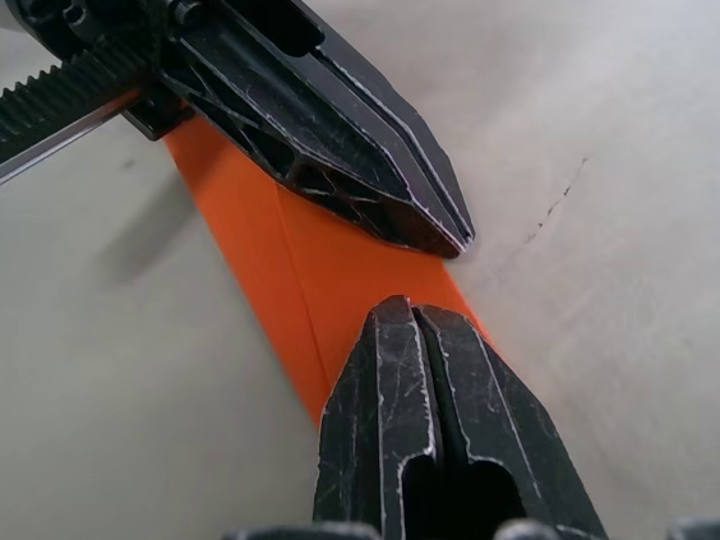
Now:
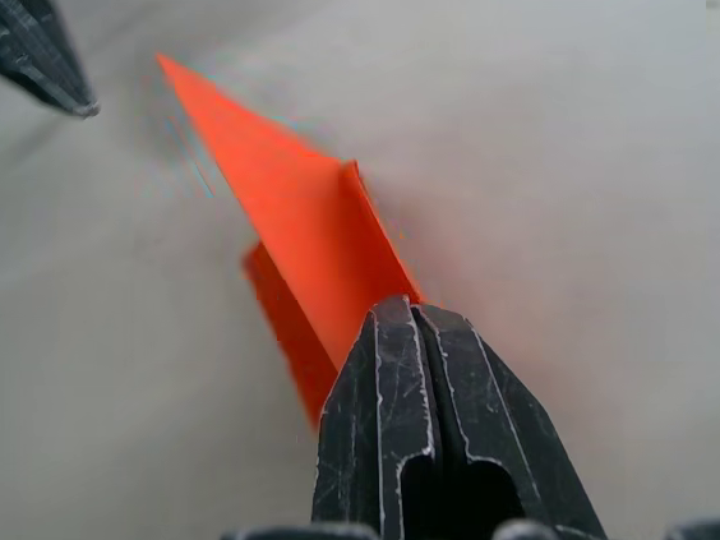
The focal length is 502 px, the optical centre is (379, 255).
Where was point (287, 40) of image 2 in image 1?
out of view
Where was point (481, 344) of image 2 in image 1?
on the gripper
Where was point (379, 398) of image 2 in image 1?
on the gripper
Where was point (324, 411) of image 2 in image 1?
on the gripper
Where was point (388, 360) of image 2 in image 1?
on the gripper
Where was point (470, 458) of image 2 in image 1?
on the gripper
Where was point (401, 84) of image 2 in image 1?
out of view
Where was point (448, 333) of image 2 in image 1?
on the gripper
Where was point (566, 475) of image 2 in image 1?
on the gripper
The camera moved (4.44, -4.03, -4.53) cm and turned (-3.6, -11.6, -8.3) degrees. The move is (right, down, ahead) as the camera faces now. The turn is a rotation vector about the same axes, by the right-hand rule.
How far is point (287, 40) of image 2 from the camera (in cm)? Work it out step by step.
Match in image 1: out of view, so can't triangulate
Depth by eye ≈ 19.4 cm
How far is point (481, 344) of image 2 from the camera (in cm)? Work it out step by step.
Match in image 1: it moves with the camera, so can't triangulate
Depth by eye ≈ 7.5 cm
